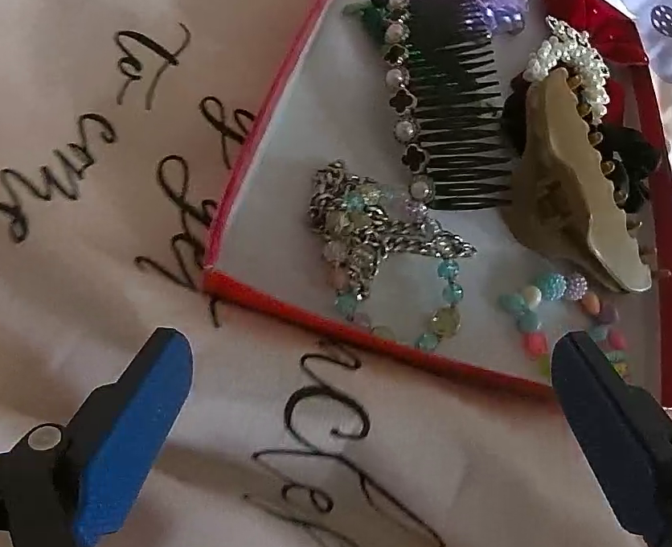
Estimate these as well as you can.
- Along the viewing direction, how far away is the spot at pixel (332, 74)? I need it in centimetres. Leave out the unit.
= 21
- I'm trying to tell which is farther from the camera, the spot at pixel (5, 393) or the spot at pixel (668, 350).
= spot at pixel (668, 350)
- Which object lies further away from the lens, the spot at pixel (152, 517) or the spot at pixel (451, 462)?
= spot at pixel (451, 462)
